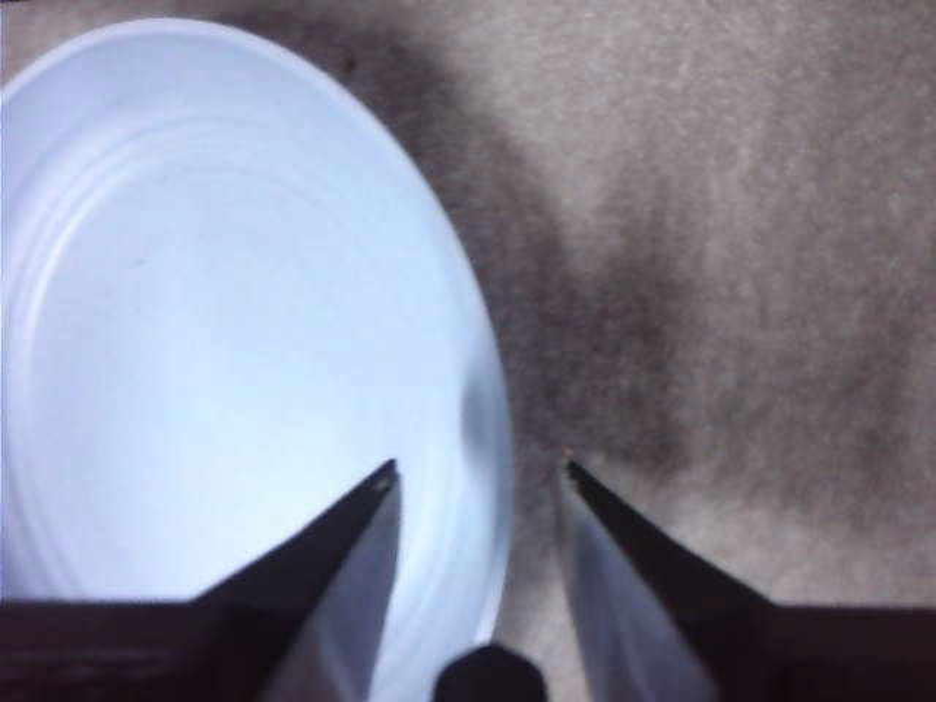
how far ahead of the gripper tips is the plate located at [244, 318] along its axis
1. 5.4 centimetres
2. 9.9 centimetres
1
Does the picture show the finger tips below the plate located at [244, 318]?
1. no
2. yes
2
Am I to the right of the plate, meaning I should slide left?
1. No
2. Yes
2
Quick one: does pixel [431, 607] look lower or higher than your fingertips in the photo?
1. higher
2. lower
2
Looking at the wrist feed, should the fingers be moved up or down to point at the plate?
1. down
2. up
2
